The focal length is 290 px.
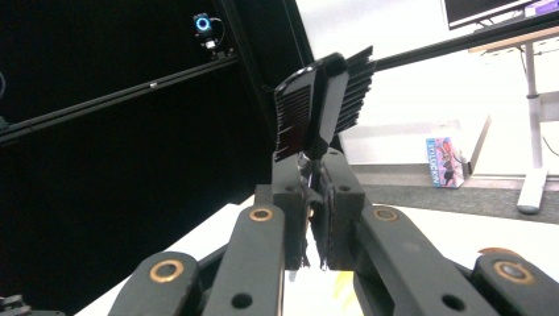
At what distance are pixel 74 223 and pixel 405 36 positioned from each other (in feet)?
5.503

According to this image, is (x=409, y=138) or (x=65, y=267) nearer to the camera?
(x=65, y=267)

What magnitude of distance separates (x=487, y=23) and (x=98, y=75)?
1478 millimetres

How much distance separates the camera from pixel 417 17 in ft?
4.431

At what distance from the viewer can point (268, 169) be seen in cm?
170.2

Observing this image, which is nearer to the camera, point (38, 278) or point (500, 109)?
point (38, 278)

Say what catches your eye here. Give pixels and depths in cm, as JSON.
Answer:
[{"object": "black comb", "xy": [323, 107], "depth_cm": 7.6}]

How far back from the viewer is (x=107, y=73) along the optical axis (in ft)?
3.731

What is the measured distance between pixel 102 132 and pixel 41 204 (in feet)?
1.050

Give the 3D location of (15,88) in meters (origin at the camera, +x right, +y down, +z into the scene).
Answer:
(-0.885, -0.231, 0.956)

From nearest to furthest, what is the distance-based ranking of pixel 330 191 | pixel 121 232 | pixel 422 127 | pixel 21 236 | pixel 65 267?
pixel 330 191
pixel 21 236
pixel 65 267
pixel 121 232
pixel 422 127

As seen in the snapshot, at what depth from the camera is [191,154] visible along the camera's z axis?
1.378 m

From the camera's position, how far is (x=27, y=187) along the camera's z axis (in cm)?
96.0

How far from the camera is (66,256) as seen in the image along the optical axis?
3.405 ft

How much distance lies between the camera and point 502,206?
4.245 ft

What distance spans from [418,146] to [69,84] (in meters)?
1.699

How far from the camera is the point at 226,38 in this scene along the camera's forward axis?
4.808 feet

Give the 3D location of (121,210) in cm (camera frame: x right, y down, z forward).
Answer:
(-64.0, 21.4, 116.3)
